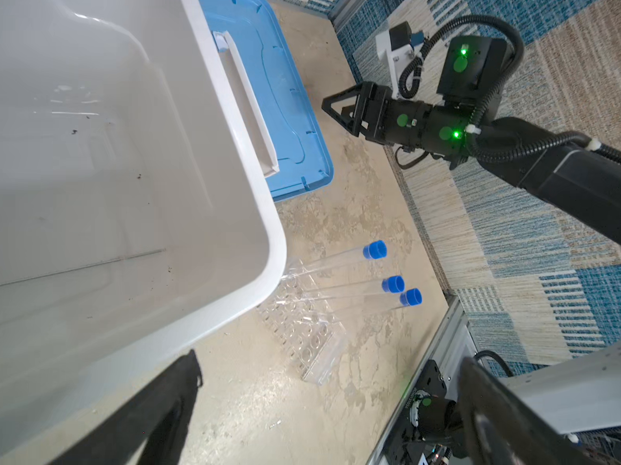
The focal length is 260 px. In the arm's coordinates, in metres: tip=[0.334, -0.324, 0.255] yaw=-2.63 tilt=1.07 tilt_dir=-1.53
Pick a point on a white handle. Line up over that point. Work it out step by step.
White handle: pixel (247, 102)
Where the gripper would land: (169, 360)
Error right in the image ≈ -0.023 m, ignoring height (the point only appears right of the landing spot because of the viewpoint)
Error up in the image ≈ 0.152 m
Image right, in the arm's axes = (cos(yaw), sin(yaw)) = (cos(-2.63), sin(-2.63)) = (-0.872, -0.490)
Image up, in the arm's axes = (-sin(yaw), cos(yaw)) = (0.490, -0.872)
Move = error right × image right + error up × image up = -0.023 × (-0.872, -0.490) + 0.152 × (0.490, -0.872) = (0.095, -0.121) m
New position = tip + move = (0.334, -0.324) + (0.095, -0.121) = (0.429, -0.445) m
Distance to move = √(0.095² + (-0.121)²) = 0.154 m
Lined up to begin with (within 0.02 m)? 0.154 ≥ 0.02, so no
